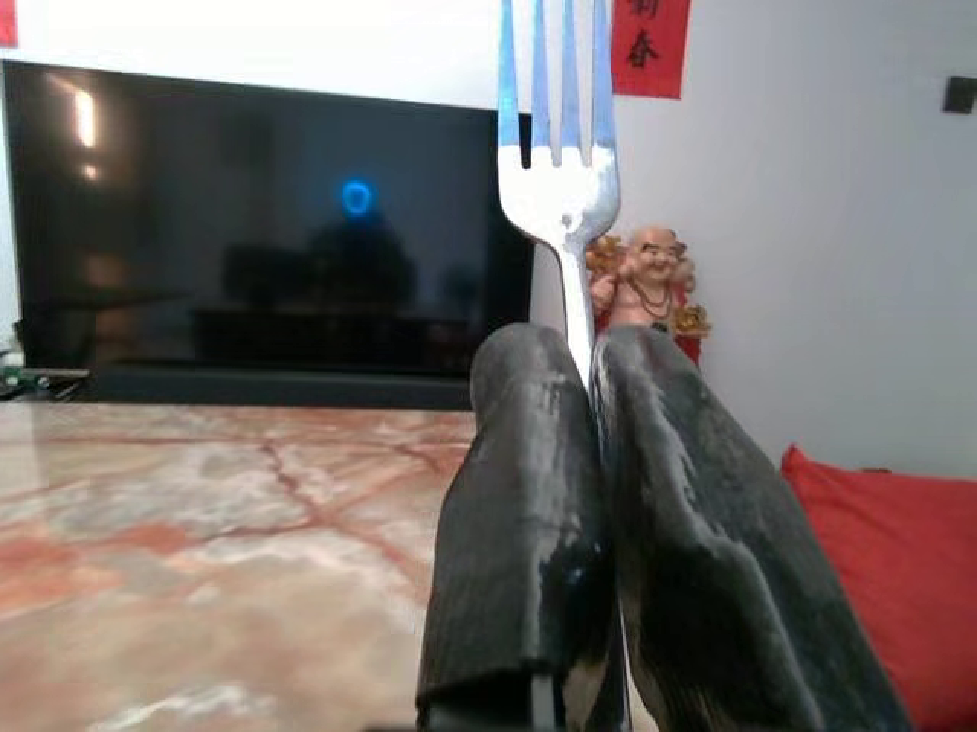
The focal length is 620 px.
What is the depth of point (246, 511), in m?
0.502
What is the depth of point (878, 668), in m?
0.073
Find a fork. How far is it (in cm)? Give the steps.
Pixel: (561, 202)
Edge pixels: (501, 195), (619, 195)
Size in the image = 619 - 501 = 118 px
Actual size: about 2.3 cm
Distance from the camera = focal length * actual size / size in the image = 620 * 2.3 / 118 = 12.1 cm
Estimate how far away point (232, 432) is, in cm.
72.2
